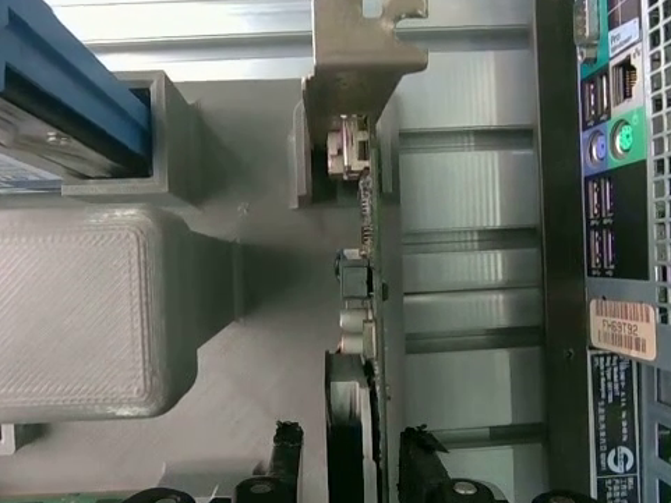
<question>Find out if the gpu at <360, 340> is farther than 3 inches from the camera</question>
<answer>Yes</answer>
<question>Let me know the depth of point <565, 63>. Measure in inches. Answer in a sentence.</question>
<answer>Seen from the camera, point <565, 63> lies at a depth of 8.0 inches.</answer>
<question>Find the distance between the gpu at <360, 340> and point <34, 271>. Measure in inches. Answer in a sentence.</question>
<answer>The gpu at <360, 340> and point <34, 271> sit about 3.5 inches from each other.</answer>
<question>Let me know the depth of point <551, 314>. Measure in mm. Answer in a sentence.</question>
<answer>Measured from the camera, point <551, 314> is 206 millimeters away.</answer>
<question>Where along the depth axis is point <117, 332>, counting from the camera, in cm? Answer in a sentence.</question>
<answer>The camera sees point <117, 332> at a depth of 6.9 centimeters.</answer>
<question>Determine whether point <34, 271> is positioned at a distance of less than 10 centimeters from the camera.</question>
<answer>Yes</answer>
